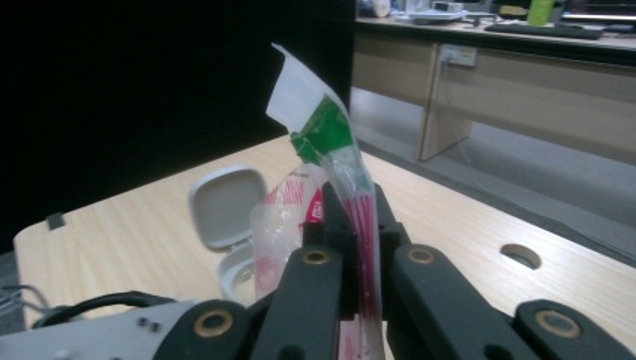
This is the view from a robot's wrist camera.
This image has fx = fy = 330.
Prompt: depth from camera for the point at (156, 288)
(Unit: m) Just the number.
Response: 0.406

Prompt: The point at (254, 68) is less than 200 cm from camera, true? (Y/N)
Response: Y

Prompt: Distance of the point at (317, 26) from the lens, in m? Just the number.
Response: 1.415

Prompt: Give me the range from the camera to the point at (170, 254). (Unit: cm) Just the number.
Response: 45.6

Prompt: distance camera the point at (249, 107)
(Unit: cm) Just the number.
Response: 129.5

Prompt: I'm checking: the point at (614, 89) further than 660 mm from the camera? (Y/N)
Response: Y

